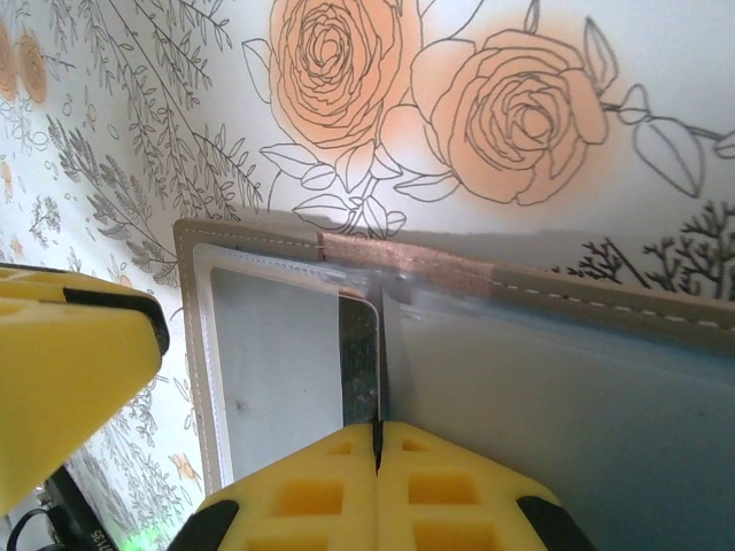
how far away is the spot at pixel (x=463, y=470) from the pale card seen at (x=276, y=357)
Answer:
The estimated distance from the spot at pixel (x=463, y=470) to the pale card seen at (x=276, y=357) is 6.0 cm.
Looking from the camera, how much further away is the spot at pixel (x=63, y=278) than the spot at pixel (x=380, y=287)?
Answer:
The distance from the camera to the spot at pixel (x=63, y=278) exceeds that to the spot at pixel (x=380, y=287) by 2.8 cm.
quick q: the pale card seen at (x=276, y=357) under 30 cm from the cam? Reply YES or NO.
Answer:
YES
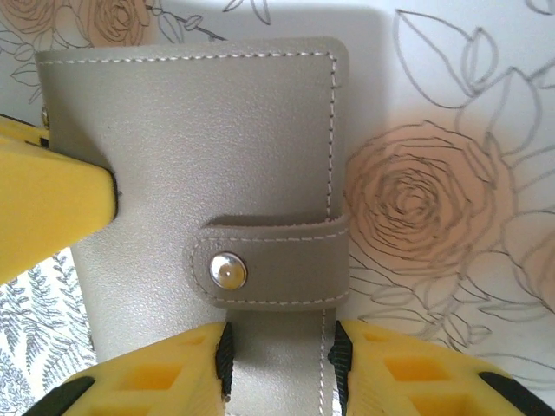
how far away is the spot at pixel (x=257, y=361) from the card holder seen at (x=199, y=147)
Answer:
The estimated distance from the spot at pixel (x=257, y=361) to the card holder seen at (x=199, y=147) is 6.0 cm.
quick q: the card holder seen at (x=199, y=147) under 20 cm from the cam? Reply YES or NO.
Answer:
YES
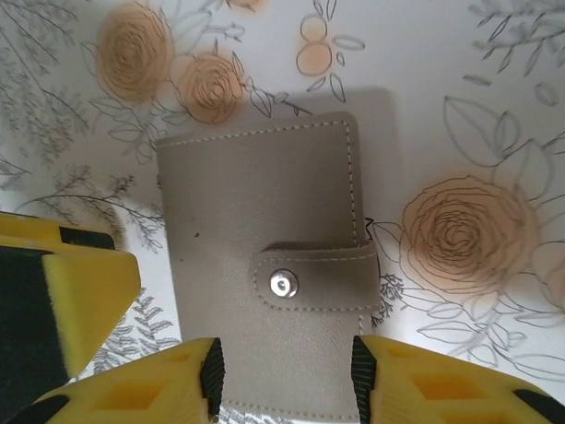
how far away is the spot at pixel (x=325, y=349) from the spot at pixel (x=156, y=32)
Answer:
The estimated distance from the spot at pixel (x=325, y=349) to the spot at pixel (x=156, y=32) is 13.9 cm.
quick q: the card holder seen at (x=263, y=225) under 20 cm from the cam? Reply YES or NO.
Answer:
YES
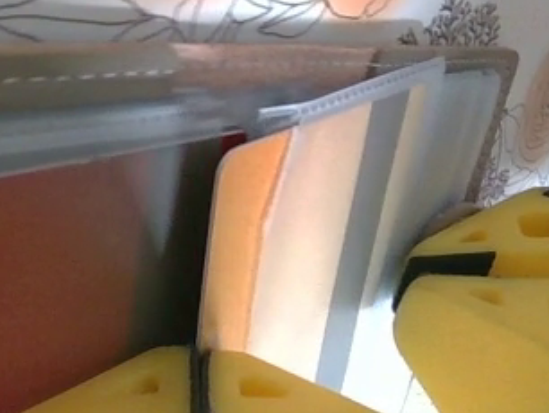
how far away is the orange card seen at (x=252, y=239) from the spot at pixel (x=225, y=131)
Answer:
The estimated distance from the orange card seen at (x=252, y=239) to the spot at pixel (x=225, y=131) is 1.8 cm.
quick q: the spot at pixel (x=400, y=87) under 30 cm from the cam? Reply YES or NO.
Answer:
YES
